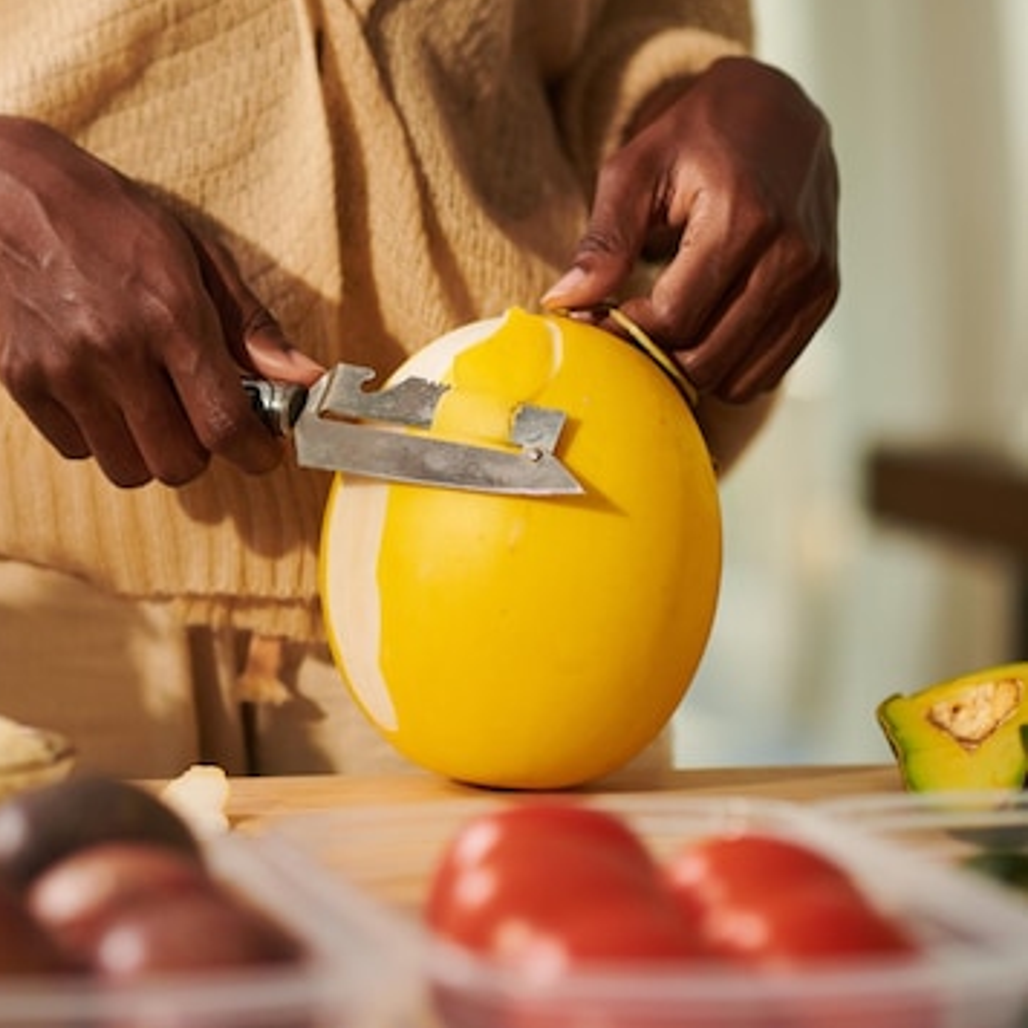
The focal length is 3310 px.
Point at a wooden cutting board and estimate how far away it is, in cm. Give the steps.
Position in the image: (428, 789)
Endpoints: (232, 795), (896, 778)
Span in the image = √((896 - 232)² + (795 - 778)²) = 664 px
Real span ≈ 26.8 cm
Depth = focal length × real span / span in the image = 3310 × 26.8 / 664 = 133.6 cm
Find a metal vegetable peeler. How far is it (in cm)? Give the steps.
Position in the image: (397, 443)
Endpoints: (244, 388), (581, 486)
Span in the image = √((581 - 244)² + (486 - 388)²) = 351 px
Real span ≈ 13.7 cm
Depth = focal length × real span / span in the image = 3310 × 13.7 / 351 = 129.2 cm
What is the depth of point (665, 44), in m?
1.57
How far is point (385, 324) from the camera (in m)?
1.47
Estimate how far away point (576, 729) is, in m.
1.30
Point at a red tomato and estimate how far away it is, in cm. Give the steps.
Position in the image: (555, 890)
Endpoints: (434, 873), (688, 919)
Span in the image = √((688 - 434)² + (919 - 873)²) = 258 px
Real span ≈ 7.5 cm
Depth = focal length × real span / span in the image = 3310 × 7.5 / 258 = 96.2 cm
